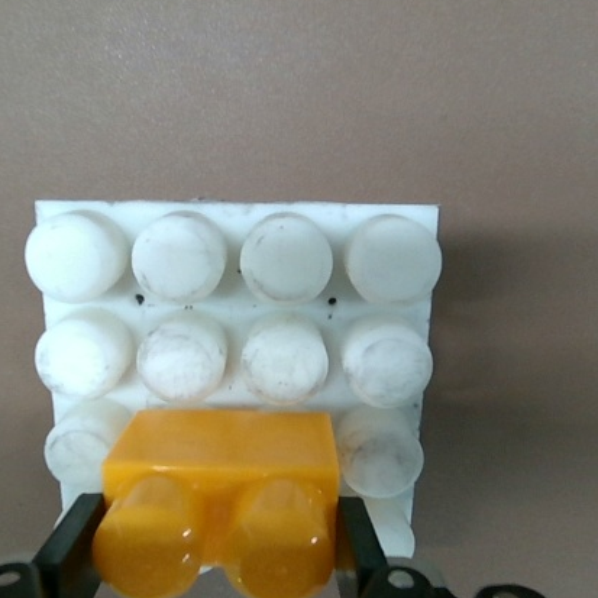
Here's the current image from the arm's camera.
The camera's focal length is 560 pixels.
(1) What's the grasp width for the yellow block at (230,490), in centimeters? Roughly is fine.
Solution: 6 centimeters
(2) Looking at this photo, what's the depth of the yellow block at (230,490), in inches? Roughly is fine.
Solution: 6 inches
